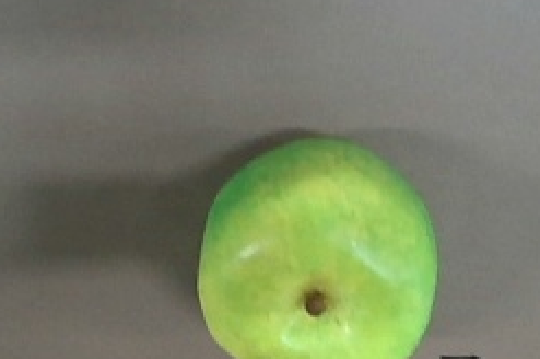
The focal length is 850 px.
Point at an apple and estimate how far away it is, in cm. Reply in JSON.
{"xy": [320, 268], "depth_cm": 25.1}
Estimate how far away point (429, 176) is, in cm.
31.1
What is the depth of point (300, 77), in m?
0.307
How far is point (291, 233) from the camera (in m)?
0.253
